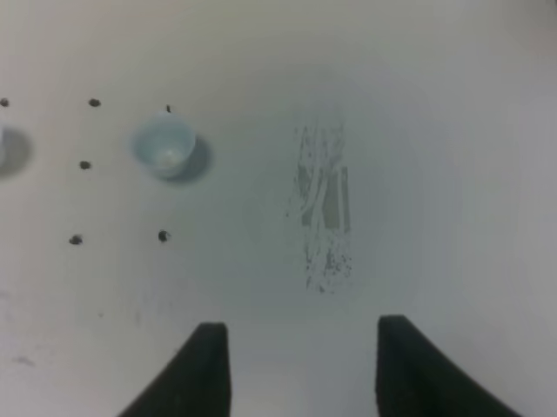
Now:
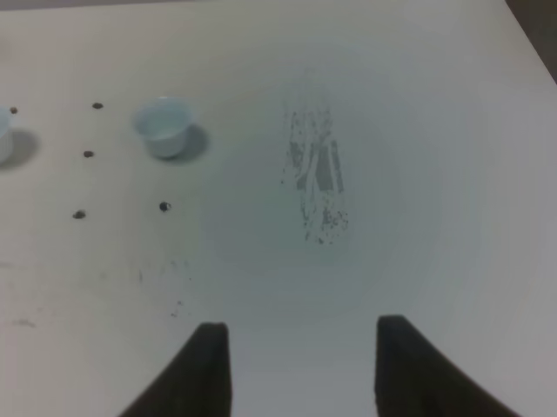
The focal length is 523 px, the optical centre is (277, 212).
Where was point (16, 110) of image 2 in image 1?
[7, 103]
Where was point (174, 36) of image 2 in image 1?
[180, 14]
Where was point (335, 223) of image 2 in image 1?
[338, 269]
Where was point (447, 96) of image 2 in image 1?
[470, 119]
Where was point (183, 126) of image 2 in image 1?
[185, 149]
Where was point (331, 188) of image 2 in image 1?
[336, 227]
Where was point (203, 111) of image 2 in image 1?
[208, 118]
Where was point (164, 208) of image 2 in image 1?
[163, 238]
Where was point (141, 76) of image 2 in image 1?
[142, 66]
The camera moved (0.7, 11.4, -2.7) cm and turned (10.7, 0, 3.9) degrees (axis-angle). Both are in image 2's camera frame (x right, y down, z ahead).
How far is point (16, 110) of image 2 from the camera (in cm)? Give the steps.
Match in image 1: (7, 103)
Lens distortion: small
Corrected for the turn = (7, 103) rotated by (-10.7, 0, -3.9) degrees = (8, 220)
Parallax in y = 220 − 110 = 110 px
Pixels from centre = 220 − 212 = 8 px
Depth = (focal length × move down − pixels from centre × move ahead) ÷ parallax = (523 × 11.4 − 8 × (-2.7)) ÷ 110 = (5962.2 − (-21.6)) ÷ 110 = 5983.8 ÷ 110 = 54.4 cm
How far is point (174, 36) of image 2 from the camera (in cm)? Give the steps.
Match in image 1: (180, 14)
Lens distortion: small
Corrected for the turn = (180, 14) rotated by (-10.7, 0, -3.9) degrees = (175, 126)
Parallax in y = 126 − 36 = 90 px
Pixels from centre = 126 − 212 = -86 px
Depth = (focal length × move down − pixels from centre × move ahead) ÷ parallax = (523 × 11.4 − (-86) × (-2.7)) ÷ 90 = (5962.2 − 232.2) ÷ 90 = 5730 ÷ 90 = 63.7 cm
